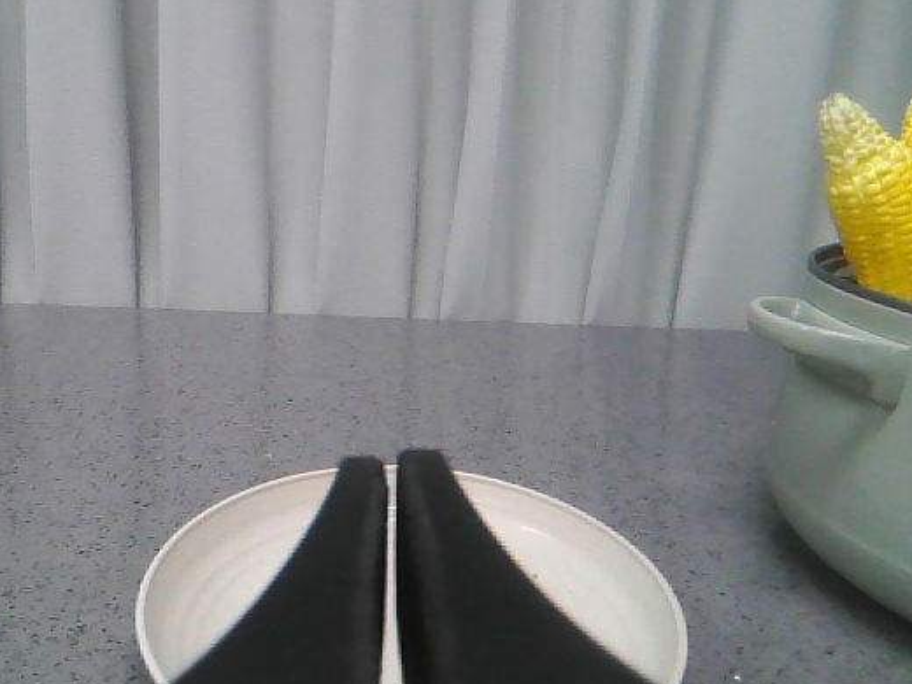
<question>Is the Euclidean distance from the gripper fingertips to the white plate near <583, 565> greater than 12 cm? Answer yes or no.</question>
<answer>yes</answer>
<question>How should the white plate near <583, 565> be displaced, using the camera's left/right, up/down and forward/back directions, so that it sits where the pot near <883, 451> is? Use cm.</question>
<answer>right: 10.9, up: 5.3 and back: 2.7</answer>
